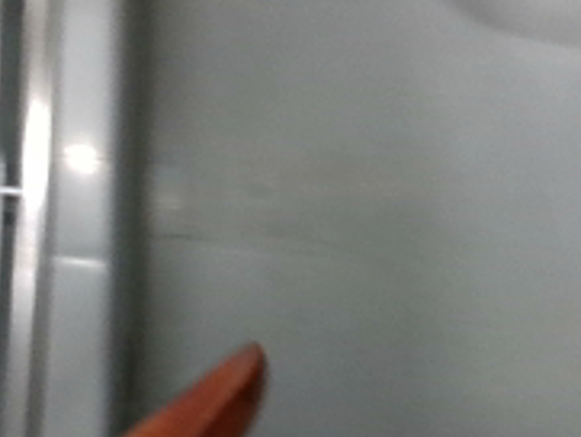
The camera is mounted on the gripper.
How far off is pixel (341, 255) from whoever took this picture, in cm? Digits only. 38.0
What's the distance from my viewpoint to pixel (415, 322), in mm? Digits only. 376
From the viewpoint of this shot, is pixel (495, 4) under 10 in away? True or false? false
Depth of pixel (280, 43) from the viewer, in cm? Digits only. 40.4
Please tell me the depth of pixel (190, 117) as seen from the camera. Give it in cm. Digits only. 38.7
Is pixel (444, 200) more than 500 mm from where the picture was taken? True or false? false
